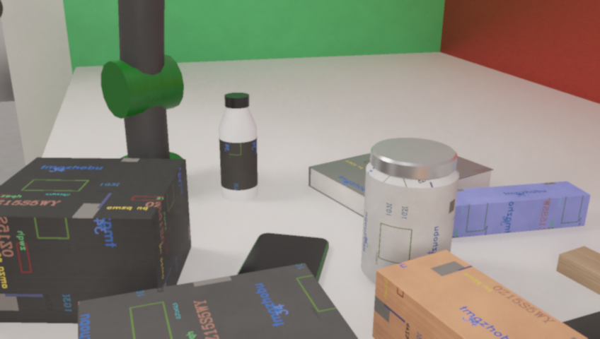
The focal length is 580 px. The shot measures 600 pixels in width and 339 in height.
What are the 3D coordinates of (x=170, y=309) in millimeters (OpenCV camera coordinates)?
(-85, 92, 381)

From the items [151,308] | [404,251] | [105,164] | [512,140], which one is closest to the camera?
[151,308]

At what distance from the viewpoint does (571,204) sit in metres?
0.654

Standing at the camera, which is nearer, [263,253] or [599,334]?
[599,334]

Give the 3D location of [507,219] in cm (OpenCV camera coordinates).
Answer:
(23.0, 5.5, 64.3)

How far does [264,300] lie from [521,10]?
1.268 m

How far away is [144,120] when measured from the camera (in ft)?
2.344

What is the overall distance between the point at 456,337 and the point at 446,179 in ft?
0.522

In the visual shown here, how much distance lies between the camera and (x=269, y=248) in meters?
0.596

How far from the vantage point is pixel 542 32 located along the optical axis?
1359 millimetres

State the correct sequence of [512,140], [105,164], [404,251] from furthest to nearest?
[512,140] > [105,164] > [404,251]

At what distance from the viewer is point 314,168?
2.488 ft

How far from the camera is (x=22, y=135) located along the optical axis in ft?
5.685

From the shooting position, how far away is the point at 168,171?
1.784 ft

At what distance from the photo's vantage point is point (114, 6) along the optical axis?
4.963 feet

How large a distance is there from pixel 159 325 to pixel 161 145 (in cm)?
40.3

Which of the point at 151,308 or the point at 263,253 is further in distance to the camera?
the point at 263,253

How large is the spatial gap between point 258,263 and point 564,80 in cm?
101.4

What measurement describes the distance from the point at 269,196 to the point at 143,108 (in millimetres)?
189

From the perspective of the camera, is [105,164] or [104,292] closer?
[104,292]

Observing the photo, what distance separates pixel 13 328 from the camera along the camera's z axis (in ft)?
1.576

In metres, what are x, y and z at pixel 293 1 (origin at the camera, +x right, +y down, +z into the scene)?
(-0.017, -0.473, 1.637)

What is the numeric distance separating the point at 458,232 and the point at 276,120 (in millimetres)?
513
